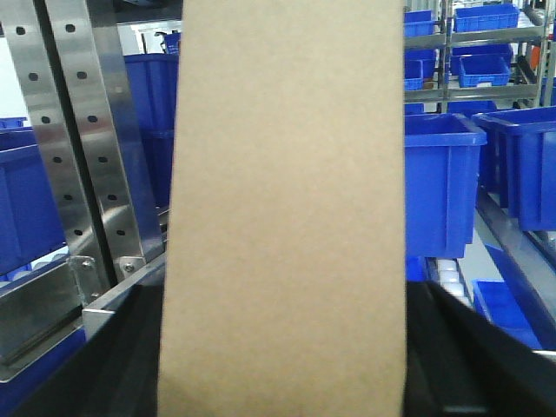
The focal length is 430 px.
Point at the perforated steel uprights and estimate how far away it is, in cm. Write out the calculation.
Position in the image: (88, 148)
Opposite edges: (40, 150), (137, 126)
Apparent size = √((137 - 40)² + (150 - 126)²) = 100 px
Physical size ≈ 11.8 cm
Depth = focal length × physical size / apparent size = 430 × 11.8 / 100 = 50.7 cm
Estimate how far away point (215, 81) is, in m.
0.09
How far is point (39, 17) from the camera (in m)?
0.47
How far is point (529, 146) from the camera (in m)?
0.64
